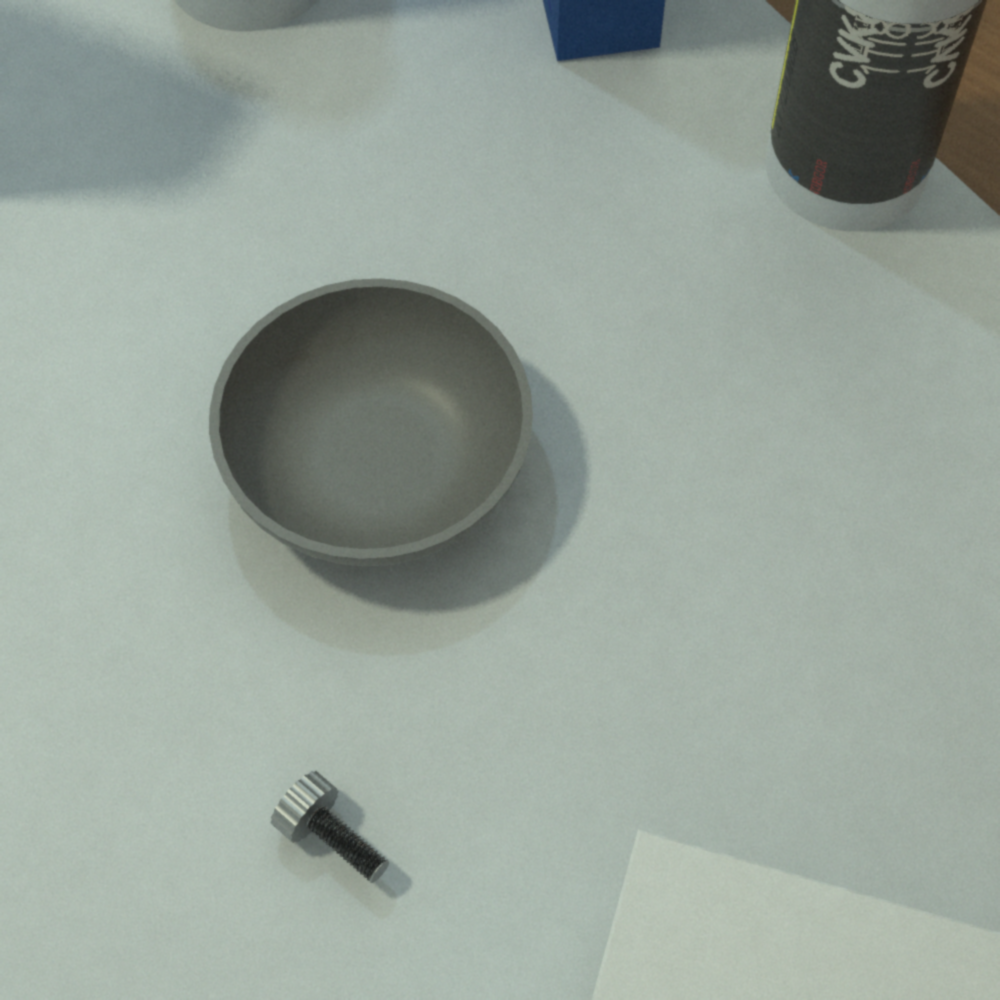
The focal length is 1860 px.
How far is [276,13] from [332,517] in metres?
0.200

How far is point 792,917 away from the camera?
0.463 meters

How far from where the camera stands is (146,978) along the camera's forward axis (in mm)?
504

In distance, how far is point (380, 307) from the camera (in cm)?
57.9

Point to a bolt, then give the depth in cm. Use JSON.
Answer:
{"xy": [317, 818], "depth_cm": 51.1}

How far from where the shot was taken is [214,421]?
0.550m

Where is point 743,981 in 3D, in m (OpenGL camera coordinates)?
(0.060, -0.118, -0.456)

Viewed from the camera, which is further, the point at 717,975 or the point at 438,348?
the point at 438,348

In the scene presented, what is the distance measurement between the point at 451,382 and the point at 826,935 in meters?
0.211

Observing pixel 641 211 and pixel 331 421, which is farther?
pixel 641 211

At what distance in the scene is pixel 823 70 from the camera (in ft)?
1.837

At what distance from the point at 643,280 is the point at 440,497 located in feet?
0.345

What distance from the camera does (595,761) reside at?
20.95 inches

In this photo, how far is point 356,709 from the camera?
0.540 meters

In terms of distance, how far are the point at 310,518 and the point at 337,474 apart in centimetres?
1.8

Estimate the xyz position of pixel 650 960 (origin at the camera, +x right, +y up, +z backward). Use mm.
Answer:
(37, -113, -458)

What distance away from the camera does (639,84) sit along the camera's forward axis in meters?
0.647
